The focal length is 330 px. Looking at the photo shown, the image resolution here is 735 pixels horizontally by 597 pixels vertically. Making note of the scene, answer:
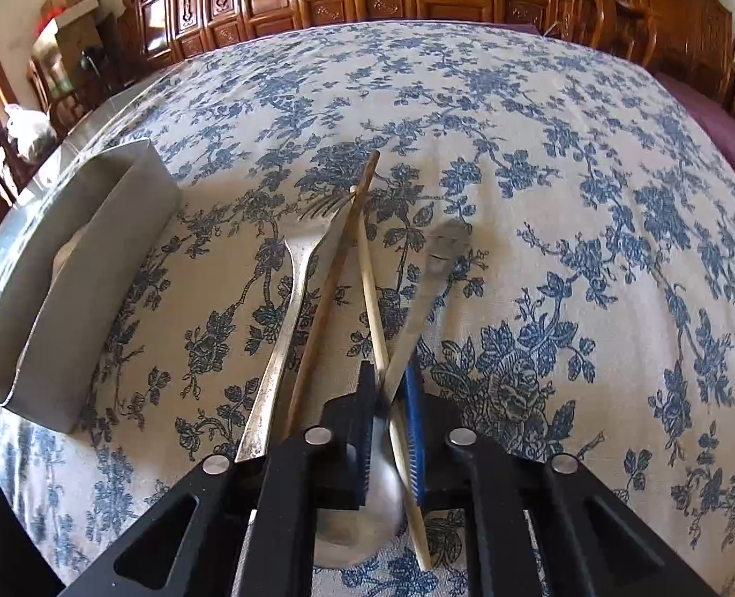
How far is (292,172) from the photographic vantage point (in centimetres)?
21.1

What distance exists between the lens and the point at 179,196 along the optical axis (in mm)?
216

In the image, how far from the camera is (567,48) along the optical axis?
342mm

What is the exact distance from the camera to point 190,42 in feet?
3.360

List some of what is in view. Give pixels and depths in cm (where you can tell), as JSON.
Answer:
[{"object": "purple cushion", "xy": [728, 128]}, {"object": "dark chopstick", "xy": [332, 284], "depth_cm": 15.6}, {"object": "pale chopstick", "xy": [369, 295], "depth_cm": 14.8}, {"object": "metal fork", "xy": [284, 327], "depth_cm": 14.4}, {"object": "metal spoon", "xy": [423, 300], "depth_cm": 14.6}]

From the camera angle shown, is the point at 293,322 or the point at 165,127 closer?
the point at 293,322

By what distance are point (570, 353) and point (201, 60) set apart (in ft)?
2.555

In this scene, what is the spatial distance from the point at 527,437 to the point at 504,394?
0.021m

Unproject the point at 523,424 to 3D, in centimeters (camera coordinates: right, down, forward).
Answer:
(6.0, 5.0, 11.3)

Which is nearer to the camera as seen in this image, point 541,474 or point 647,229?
point 541,474

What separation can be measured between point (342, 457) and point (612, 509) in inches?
2.59

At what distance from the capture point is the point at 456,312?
0.142m

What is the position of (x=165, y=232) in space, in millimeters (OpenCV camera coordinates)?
(-145, -46, 201)

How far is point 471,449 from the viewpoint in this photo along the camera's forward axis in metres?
0.073

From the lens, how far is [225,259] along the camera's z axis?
0.582 ft

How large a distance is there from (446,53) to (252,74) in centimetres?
25.7

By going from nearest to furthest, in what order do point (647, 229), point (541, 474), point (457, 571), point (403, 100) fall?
point (541, 474) → point (457, 571) → point (647, 229) → point (403, 100)

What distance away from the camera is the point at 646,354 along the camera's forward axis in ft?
0.375
